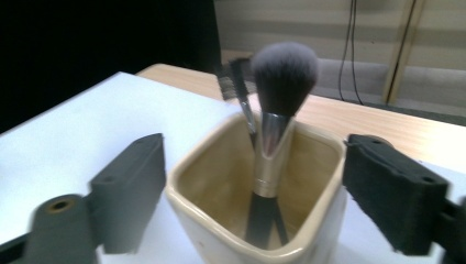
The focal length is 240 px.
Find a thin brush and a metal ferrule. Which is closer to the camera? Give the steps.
Thin brush: pixel (236, 86), depth ≈ 15.4 cm
Metal ferrule: pixel (277, 128), depth ≈ 12.9 cm
Comparison: 12.9 < 15.4
Closer: metal ferrule
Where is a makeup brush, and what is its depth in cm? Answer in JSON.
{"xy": [284, 63], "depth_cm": 11.8}
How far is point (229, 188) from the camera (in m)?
0.180
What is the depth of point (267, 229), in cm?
14.0
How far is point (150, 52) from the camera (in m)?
1.269
